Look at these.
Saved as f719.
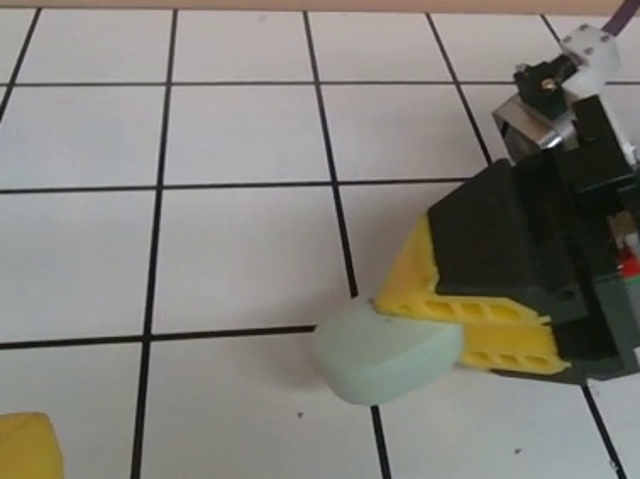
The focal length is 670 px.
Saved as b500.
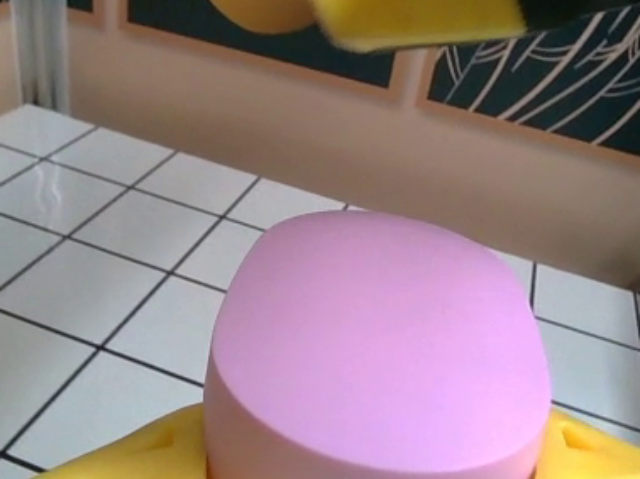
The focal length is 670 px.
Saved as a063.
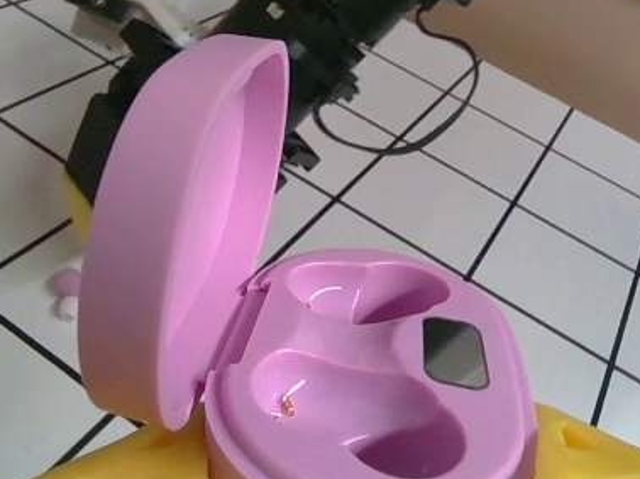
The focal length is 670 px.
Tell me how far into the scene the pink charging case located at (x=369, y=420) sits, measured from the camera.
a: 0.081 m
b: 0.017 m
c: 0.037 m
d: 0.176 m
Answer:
a
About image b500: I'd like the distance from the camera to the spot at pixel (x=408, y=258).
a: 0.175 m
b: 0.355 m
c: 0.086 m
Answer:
c
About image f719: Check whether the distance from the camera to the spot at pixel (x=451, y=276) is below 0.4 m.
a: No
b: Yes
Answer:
b
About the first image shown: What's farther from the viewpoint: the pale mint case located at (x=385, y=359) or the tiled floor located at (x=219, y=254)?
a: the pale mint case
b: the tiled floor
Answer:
b
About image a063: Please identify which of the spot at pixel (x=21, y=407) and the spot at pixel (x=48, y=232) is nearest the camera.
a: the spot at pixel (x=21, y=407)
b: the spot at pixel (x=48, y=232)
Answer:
a
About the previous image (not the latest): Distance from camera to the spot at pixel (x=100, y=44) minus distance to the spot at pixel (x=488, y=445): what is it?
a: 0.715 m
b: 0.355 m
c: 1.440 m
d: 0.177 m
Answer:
a
